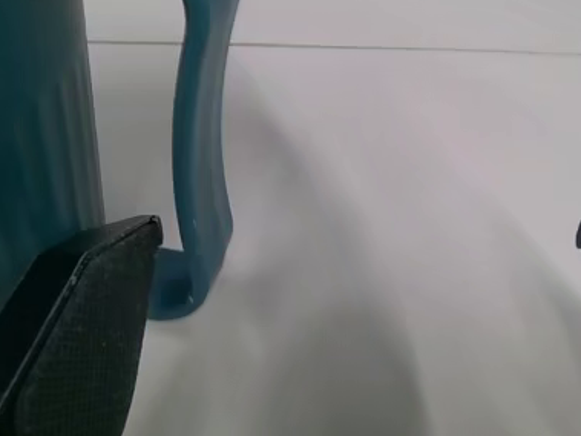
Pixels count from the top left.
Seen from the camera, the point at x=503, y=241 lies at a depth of 0.165 metres.
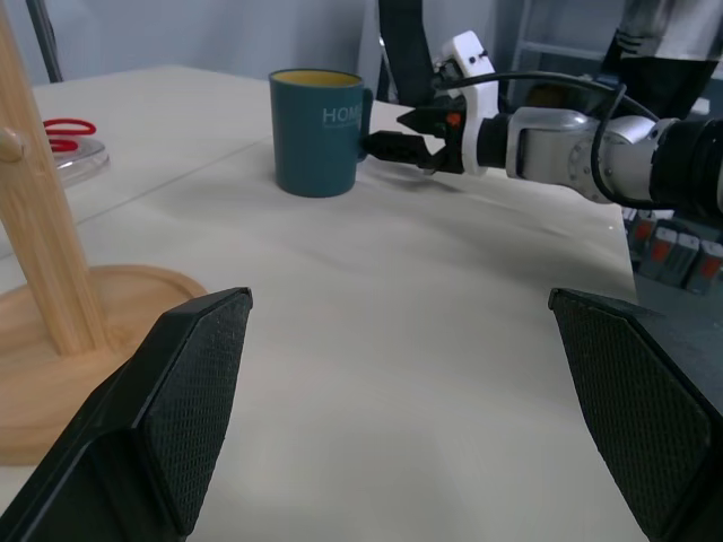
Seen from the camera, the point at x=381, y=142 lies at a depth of 0.413 metres.
